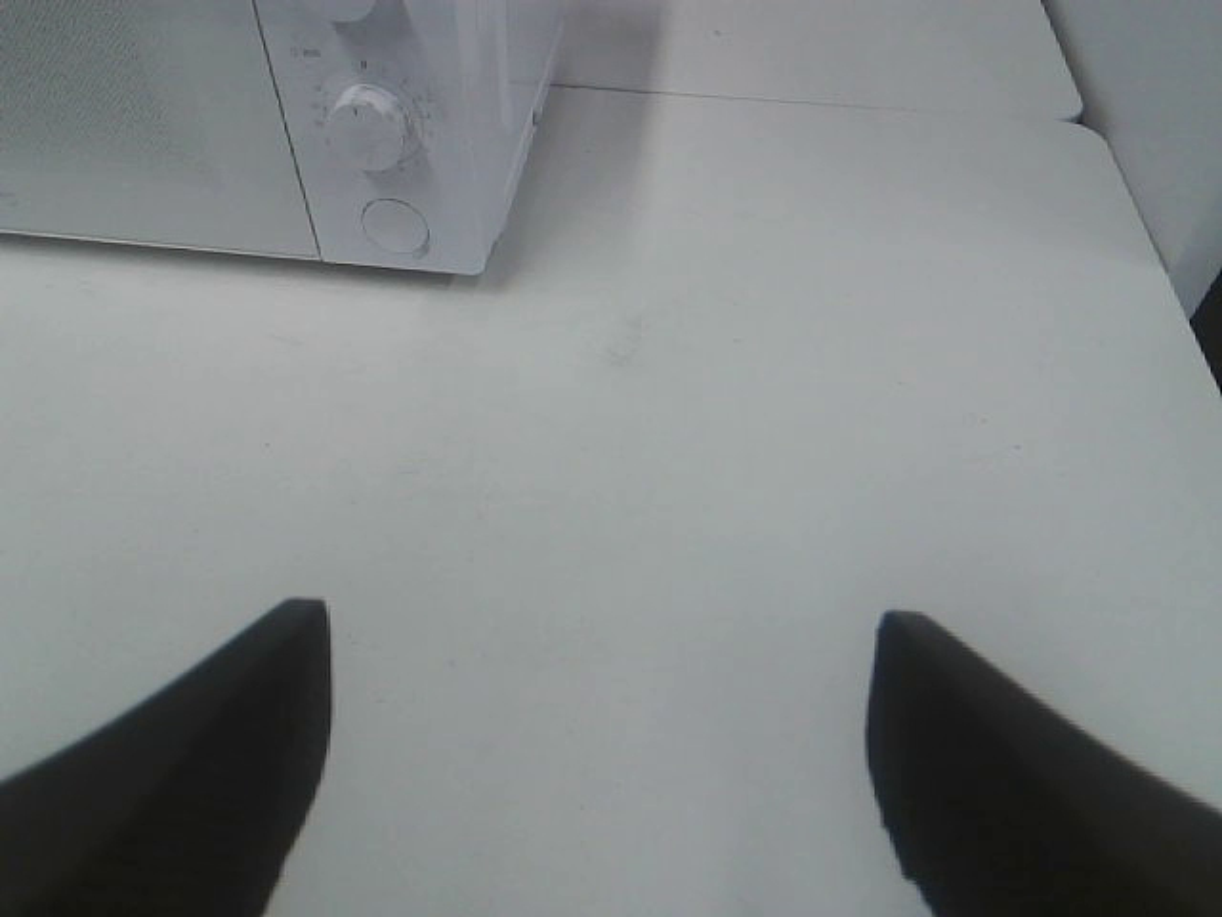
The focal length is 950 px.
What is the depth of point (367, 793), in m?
0.344
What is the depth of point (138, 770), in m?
0.076
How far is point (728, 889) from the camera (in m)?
0.321
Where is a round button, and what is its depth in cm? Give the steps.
Position in the image: (396, 228)
Endpoints: (363, 226), (426, 226)
Size in the image = 426 - 363 = 63 px
True size ~ 3.4 cm
Depth = focal length * true size / size in the image = 950 * 3.4 / 63 = 51.3 cm
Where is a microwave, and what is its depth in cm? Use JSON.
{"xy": [340, 132], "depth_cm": 45.5}
